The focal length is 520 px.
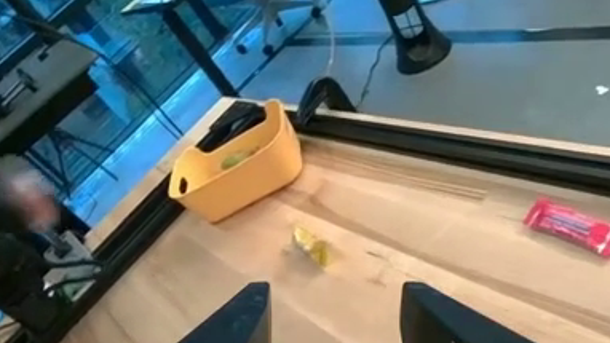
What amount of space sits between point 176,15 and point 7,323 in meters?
1.989

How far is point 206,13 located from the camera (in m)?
3.579

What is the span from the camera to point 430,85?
7.200 ft

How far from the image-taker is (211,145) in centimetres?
73.7

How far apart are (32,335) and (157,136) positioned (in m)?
2.872

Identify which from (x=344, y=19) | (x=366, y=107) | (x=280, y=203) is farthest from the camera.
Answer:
(x=344, y=19)

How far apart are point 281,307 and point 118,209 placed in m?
0.433

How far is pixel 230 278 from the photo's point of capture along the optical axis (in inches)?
20.36

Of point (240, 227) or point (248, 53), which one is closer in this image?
point (240, 227)

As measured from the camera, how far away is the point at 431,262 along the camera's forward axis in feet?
1.305

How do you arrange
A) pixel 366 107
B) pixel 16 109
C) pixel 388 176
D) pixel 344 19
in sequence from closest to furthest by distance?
pixel 388 176 < pixel 16 109 < pixel 366 107 < pixel 344 19

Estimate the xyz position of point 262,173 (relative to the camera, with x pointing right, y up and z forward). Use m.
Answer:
(-0.046, -0.002, 0.565)

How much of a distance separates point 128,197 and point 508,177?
0.577m

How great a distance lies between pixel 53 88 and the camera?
3.361ft

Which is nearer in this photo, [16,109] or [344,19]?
[16,109]

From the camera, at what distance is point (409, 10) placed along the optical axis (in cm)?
226.2

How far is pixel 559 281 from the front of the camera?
33.2 cm

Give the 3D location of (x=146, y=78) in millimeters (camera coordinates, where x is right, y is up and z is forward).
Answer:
(-1077, 623, 3563)

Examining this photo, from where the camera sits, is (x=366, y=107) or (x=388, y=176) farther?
(x=366, y=107)

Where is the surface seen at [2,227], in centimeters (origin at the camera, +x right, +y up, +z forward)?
(-22.9, -4.2, 38.5)

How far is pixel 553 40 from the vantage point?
6.466ft

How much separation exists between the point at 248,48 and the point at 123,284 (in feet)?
10.210

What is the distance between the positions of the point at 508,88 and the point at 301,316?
1.702 meters
